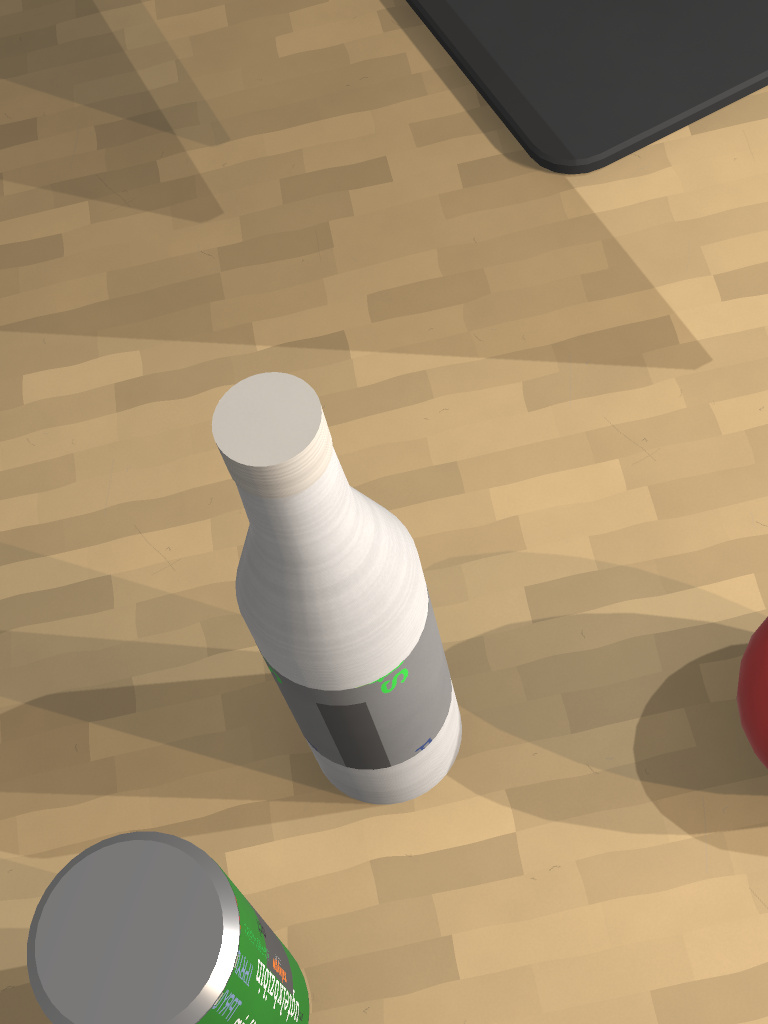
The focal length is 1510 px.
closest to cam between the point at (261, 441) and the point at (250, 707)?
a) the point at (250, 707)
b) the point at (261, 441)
b
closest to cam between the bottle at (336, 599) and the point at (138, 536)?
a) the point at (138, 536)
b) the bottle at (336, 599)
b
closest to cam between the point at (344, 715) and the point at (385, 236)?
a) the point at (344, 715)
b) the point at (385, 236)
a
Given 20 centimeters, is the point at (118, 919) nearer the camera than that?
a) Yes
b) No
b
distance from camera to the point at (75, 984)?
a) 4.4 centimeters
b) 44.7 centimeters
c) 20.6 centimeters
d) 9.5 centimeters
b
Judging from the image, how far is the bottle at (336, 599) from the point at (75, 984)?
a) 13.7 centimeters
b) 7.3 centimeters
a
